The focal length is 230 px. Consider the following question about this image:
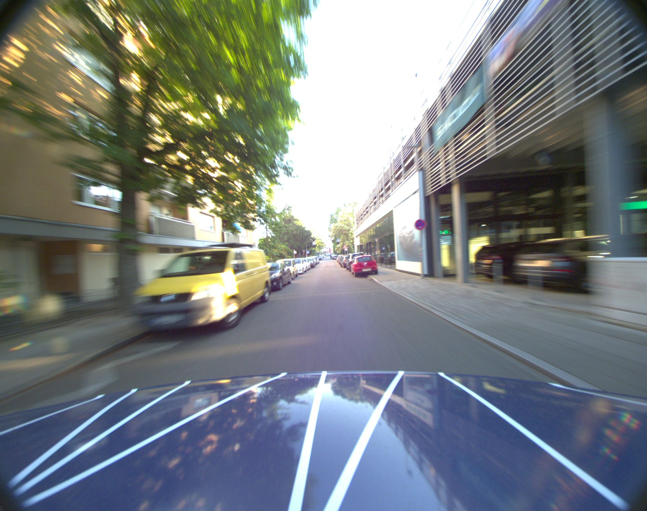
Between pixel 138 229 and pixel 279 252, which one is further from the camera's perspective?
pixel 279 252

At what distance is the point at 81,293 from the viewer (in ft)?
29.4

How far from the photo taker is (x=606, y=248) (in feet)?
14.7

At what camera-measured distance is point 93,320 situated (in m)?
6.52

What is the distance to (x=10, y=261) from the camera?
6.98 m

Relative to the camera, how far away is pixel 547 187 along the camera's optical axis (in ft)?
39.6

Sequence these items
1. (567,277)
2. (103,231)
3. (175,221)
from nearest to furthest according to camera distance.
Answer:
(567,277) → (103,231) → (175,221)

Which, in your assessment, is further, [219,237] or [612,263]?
[219,237]

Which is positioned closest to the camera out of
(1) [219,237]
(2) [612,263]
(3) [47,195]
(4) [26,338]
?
(2) [612,263]

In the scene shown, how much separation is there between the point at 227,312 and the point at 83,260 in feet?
27.9

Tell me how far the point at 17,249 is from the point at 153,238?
4.80 meters

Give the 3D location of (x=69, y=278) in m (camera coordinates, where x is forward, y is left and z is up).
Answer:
(8.91, 10.01, -0.81)

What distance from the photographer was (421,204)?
12203 mm

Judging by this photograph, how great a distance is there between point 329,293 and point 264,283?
299 centimetres

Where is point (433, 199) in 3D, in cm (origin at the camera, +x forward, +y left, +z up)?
(1182, -566, 306)

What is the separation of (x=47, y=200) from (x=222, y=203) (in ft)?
18.6

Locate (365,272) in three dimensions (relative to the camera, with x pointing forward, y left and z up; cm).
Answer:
(1535, -275, -98)

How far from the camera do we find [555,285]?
264 inches

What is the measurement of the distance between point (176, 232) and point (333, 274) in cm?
1182

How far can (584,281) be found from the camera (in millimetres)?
6455

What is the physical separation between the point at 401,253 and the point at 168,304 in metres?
14.5

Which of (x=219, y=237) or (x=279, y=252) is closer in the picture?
(x=219, y=237)

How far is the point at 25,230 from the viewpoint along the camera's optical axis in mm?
6806
